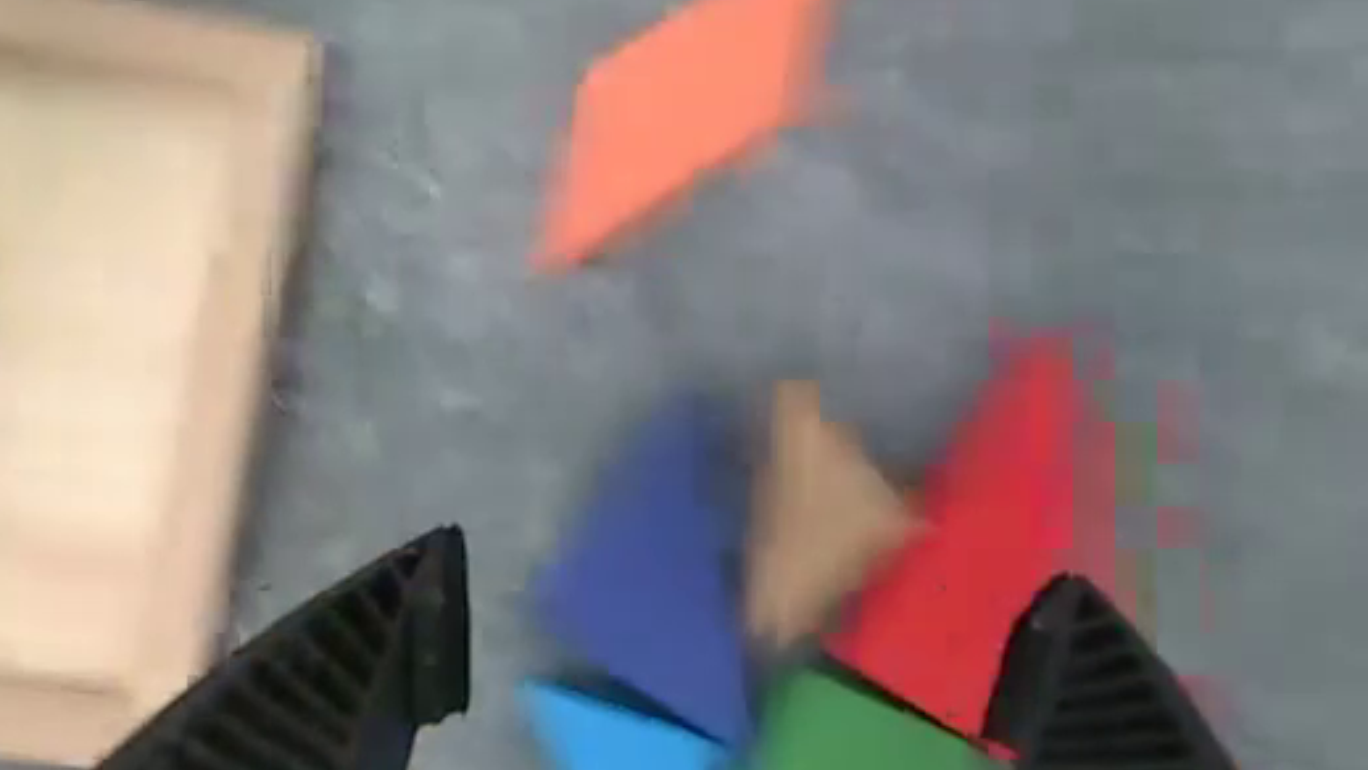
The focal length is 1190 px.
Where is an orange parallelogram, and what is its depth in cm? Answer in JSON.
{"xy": [697, 93], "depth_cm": 19.6}
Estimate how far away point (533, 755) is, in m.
0.20
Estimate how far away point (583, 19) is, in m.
0.20
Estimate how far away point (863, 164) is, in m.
0.20
